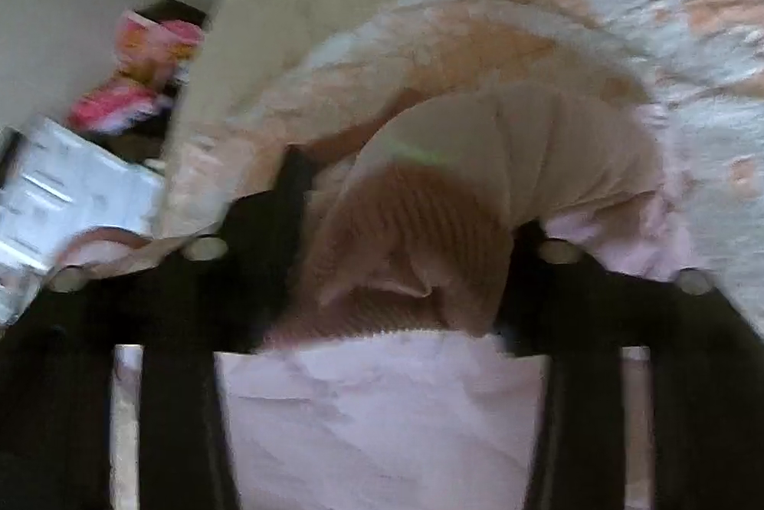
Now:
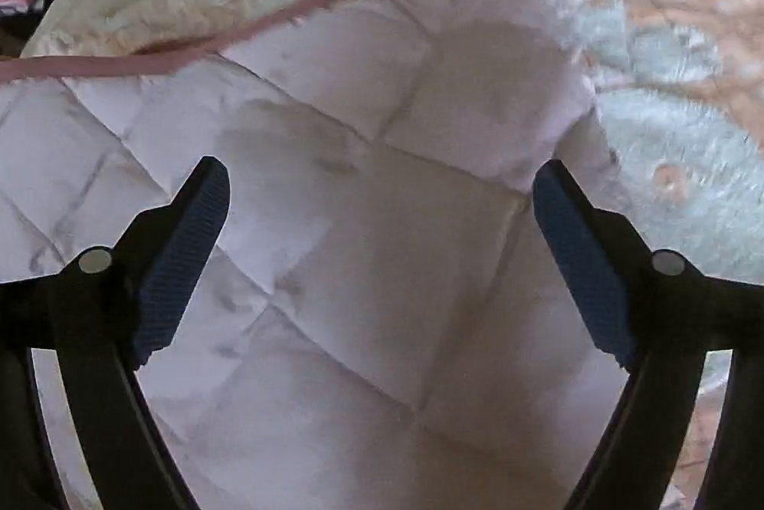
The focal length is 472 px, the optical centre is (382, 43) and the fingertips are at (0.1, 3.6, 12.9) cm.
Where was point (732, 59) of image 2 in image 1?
out of view
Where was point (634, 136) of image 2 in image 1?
[708, 143]
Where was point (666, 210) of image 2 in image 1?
[738, 203]
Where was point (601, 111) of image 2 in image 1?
[678, 126]
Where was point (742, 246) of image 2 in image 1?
out of view
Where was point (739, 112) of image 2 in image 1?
out of view
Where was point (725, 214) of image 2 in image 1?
out of view
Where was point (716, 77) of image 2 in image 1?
out of view
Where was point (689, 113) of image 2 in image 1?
[752, 109]
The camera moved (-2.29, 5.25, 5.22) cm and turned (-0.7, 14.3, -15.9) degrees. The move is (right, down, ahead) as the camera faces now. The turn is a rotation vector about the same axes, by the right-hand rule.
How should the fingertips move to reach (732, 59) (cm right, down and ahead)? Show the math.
Match in image 1: out of view, so can't triangulate
Depth by eye ≈ 23.0 cm
Right of the camera ≈ 21.4 cm
Down from the camera ≈ 1.0 cm
From the fingertips = (right, down, depth) − fingertips = (21.4, 1.0, 23.0) − (0.1, 3.6, 12.9) = (21.3, -2.6, 10.1) cm
Between the fingers? no
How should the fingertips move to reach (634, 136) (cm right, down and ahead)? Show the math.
Match in image 1: (708, 143)
Lens distortion: too large to triangulate
Depth by eye ≈ 23.0 cm
Right of the camera ≈ 13.9 cm
Down from the camera ≈ 5.1 cm
From the fingertips = (right, down, depth) − fingertips = (13.9, 5.1, 23.0) − (0.1, 3.6, 12.9) = (13.8, 1.5, 10.1) cm
Between the fingers? no
